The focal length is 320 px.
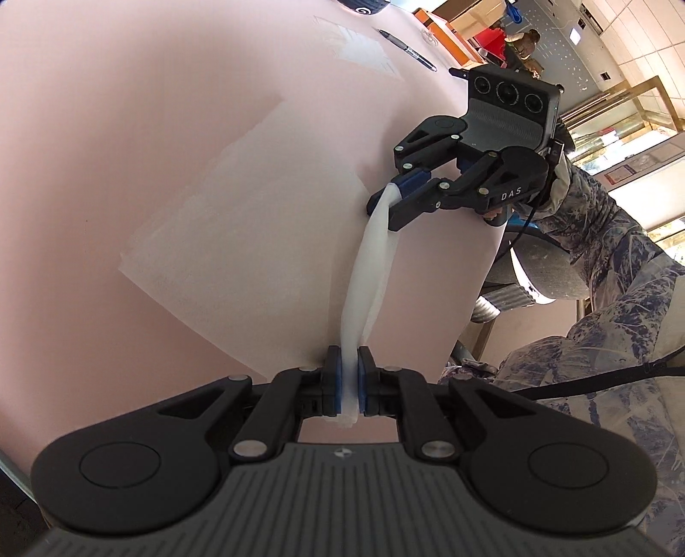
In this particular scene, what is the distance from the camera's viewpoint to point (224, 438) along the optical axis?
70mm

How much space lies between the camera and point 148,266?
0.401 ft

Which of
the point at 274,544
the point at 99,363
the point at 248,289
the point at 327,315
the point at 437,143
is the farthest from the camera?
the point at 437,143

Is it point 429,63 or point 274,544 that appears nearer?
point 274,544

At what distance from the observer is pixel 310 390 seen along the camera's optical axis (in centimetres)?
10.4

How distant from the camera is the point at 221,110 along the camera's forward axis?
0.171 m

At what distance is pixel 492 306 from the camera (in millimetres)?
926

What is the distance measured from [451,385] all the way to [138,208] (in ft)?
0.489

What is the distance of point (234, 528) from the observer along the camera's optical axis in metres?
0.037

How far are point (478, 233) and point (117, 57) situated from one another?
37.4 centimetres

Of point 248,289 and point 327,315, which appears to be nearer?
point 248,289

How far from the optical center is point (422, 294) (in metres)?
0.235

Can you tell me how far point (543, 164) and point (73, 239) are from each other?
0.994 feet

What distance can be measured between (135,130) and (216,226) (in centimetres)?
7.5

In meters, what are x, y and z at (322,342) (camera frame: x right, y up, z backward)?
(-0.011, -0.034, -0.169)

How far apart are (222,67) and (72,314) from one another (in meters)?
0.191

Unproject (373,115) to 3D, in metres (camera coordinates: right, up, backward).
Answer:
(0.028, 0.157, -0.278)

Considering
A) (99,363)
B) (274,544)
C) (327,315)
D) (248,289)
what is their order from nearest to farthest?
(274,544) < (99,363) < (248,289) < (327,315)

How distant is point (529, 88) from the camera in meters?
0.189

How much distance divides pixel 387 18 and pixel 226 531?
699 millimetres

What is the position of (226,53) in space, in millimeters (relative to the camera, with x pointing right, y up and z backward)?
(-89, 173, -188)

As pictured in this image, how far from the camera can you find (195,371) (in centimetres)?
12.3

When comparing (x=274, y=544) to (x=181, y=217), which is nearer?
(x=274, y=544)
